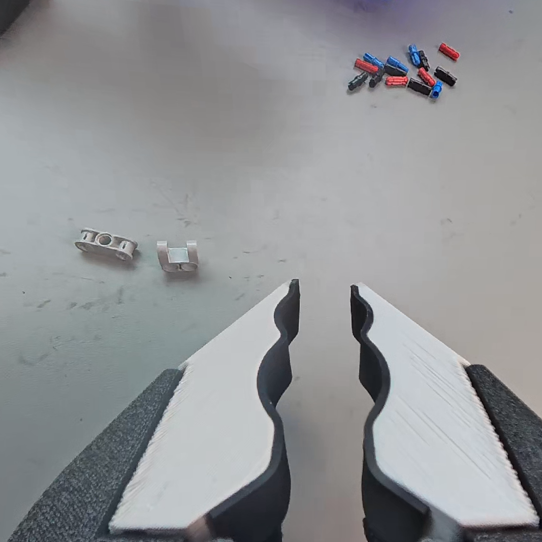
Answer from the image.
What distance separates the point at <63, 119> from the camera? 9.3 in.
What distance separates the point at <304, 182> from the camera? 9.0 in.
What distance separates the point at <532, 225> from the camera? 9.0 in.
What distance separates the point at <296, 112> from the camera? 10.1 in.
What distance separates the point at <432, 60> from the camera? 11.8 in.
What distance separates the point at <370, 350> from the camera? 3.9 in.
